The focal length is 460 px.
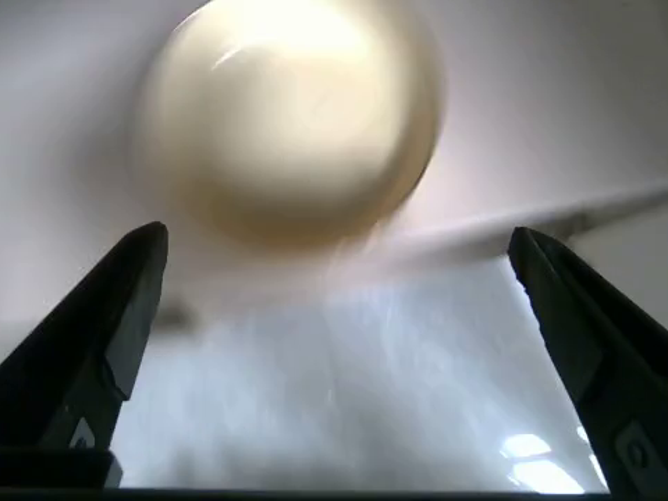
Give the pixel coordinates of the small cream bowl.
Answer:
[297,118]

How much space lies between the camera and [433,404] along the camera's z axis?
646 mm

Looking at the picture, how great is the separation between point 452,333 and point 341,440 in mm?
221

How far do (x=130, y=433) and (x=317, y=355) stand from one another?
32.2 centimetres

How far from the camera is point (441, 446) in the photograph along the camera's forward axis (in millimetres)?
636

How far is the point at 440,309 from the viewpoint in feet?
2.189

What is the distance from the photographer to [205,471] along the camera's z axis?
2.202 ft

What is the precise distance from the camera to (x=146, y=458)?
0.686m

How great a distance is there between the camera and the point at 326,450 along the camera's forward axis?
2.147 ft

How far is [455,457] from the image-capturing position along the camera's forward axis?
632 mm

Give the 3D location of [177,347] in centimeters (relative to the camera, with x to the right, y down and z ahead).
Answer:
(-24.7, 15.3, 70.5)

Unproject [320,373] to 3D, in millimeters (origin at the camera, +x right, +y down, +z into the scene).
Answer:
(-20, 182, 672)

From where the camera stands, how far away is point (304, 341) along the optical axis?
0.683 meters

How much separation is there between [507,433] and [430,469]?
0.115 metres

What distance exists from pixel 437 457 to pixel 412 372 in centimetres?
11.7
